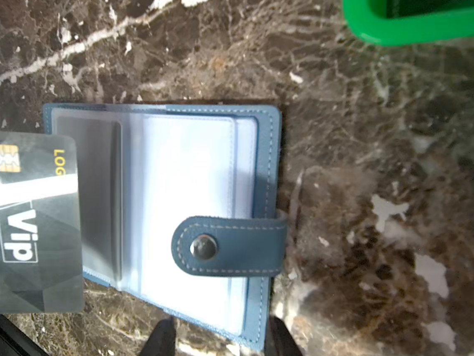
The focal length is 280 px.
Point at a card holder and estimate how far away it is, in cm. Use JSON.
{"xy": [176, 167], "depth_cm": 13.5}
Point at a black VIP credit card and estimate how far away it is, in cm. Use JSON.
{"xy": [9, 175], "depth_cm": 12.0}
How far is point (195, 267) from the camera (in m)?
0.10
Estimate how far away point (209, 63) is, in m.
0.13
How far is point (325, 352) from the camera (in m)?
0.12
